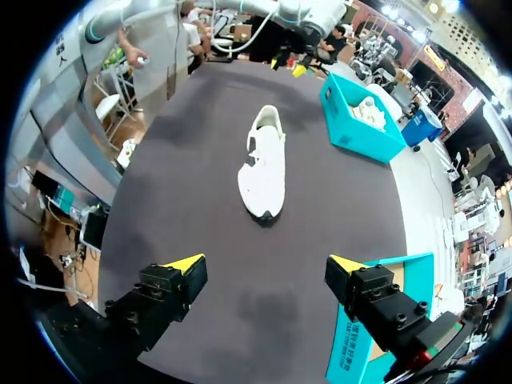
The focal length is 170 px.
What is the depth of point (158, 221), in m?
0.341
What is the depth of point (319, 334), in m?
0.301
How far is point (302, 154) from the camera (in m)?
0.504
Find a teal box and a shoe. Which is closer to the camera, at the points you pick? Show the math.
Teal box: at (350, 134), depth ~ 49.2 cm
Shoe: at (262, 172), depth ~ 36.2 cm
Depths: 36.2 < 49.2
Closer to the camera: shoe
